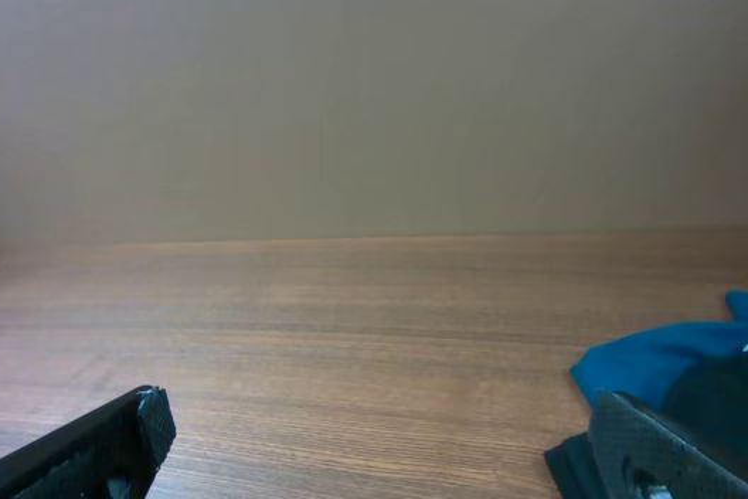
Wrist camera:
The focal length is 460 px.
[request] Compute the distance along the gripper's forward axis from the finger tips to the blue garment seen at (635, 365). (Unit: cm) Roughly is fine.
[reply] Looks like 20 centimetres.
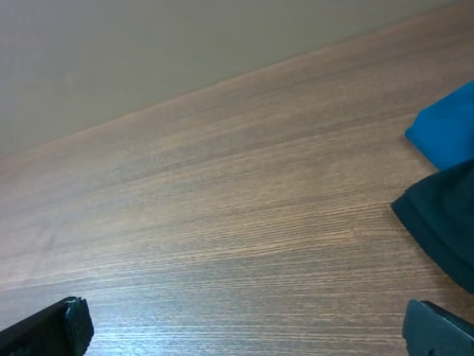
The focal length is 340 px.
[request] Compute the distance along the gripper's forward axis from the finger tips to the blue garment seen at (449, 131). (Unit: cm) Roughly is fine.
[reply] Looks like 19 centimetres.
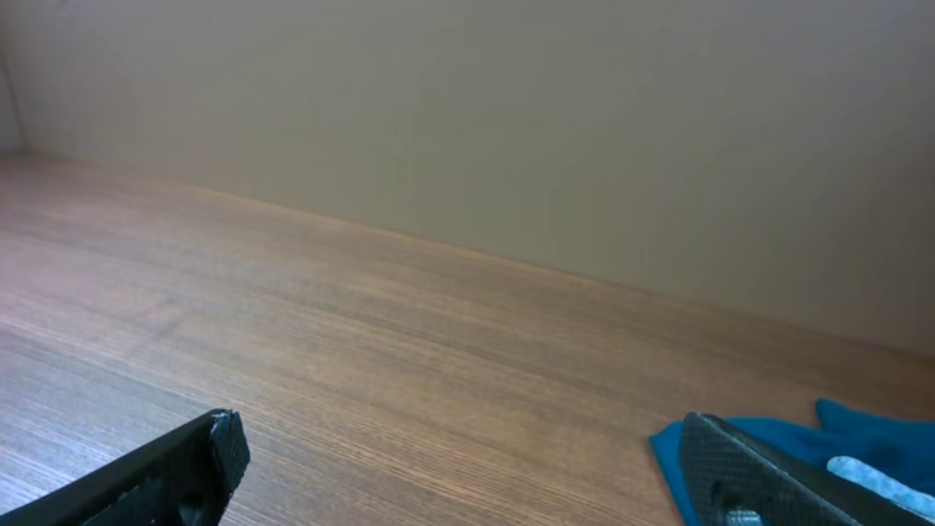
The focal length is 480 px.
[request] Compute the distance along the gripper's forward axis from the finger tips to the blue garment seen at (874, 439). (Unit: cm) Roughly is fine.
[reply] Looks like 21 centimetres.
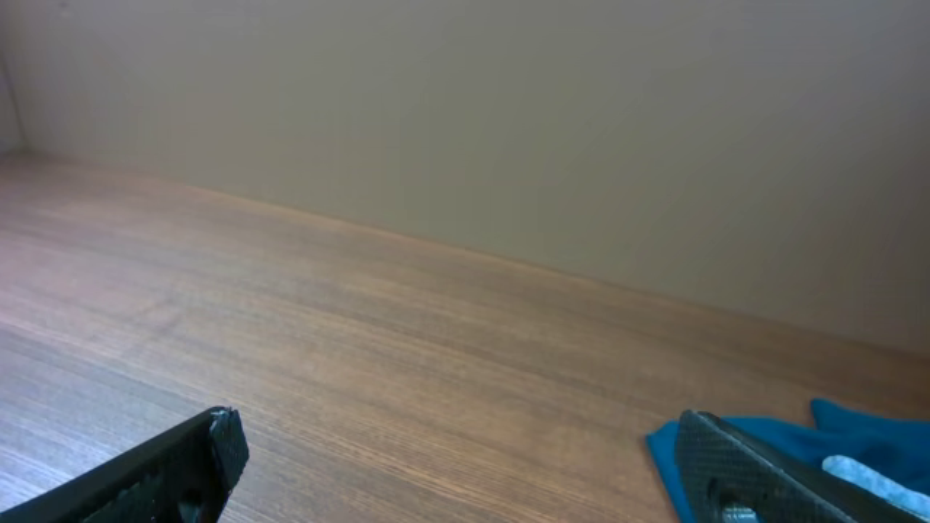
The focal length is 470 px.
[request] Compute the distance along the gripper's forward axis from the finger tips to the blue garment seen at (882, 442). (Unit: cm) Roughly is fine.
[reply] Looks like 20 centimetres.
